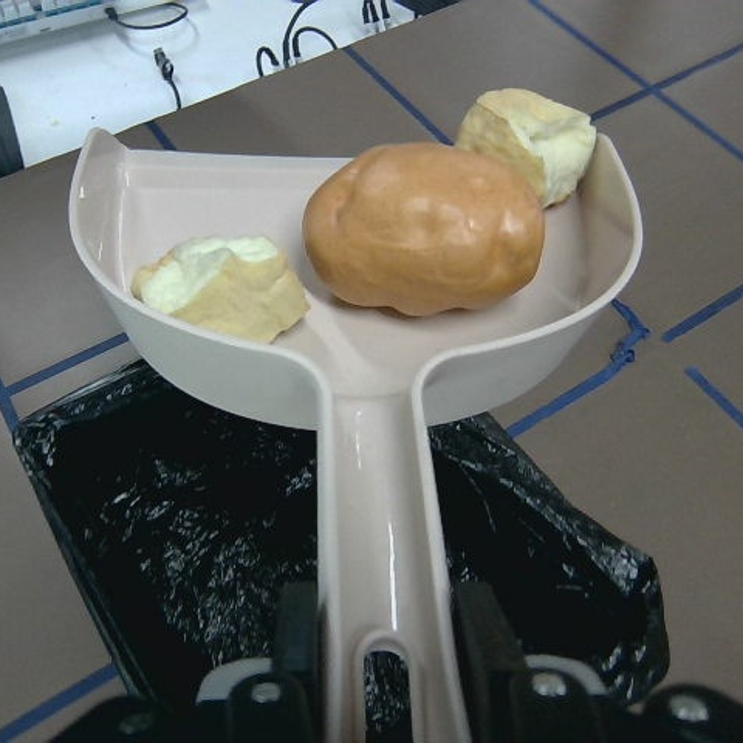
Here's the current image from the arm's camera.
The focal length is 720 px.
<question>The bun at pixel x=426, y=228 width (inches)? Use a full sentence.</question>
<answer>The true width of the bun at pixel x=426, y=228 is 3.0 in.</answer>
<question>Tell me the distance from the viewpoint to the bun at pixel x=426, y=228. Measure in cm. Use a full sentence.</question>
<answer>The depth of the bun at pixel x=426, y=228 is 21.9 cm.</answer>
